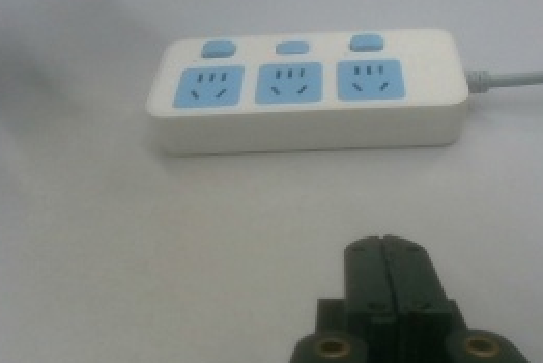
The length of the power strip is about 16.6 centimetres.
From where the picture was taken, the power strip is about 23.4 centimetres away.
